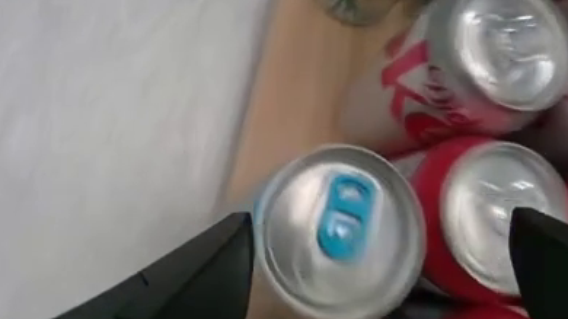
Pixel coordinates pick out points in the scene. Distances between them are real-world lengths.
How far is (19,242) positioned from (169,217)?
0.082 metres

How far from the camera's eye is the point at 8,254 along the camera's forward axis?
0.285m

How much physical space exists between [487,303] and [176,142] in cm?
21.5

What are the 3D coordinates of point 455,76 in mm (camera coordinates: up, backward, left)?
(33, -180, -67)

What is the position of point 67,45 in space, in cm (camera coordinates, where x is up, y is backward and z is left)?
(7.1, -31.0, 13.3)

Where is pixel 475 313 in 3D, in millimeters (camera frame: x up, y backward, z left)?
(-57, -169, -71)

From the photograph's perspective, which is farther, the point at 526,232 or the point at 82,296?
the point at 82,296

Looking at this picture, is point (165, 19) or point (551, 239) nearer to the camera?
point (551, 239)

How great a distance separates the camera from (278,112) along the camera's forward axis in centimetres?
28.4

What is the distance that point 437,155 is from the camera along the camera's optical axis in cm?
18.1

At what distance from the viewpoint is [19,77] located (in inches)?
11.85

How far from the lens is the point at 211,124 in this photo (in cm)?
32.2

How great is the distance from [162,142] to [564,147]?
23.2 cm

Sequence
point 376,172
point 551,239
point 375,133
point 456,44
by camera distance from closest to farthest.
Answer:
point 551,239 < point 376,172 < point 456,44 < point 375,133

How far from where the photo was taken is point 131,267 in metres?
0.297

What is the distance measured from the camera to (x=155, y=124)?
1.030 feet

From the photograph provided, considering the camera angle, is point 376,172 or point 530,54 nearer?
point 376,172

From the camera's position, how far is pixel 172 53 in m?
0.323

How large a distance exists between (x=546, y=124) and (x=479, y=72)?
60mm

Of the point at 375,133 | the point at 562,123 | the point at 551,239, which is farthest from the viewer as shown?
the point at 375,133

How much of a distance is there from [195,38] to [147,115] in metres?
0.062

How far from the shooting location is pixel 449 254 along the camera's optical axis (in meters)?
0.164

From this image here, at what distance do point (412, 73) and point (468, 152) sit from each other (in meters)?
0.045
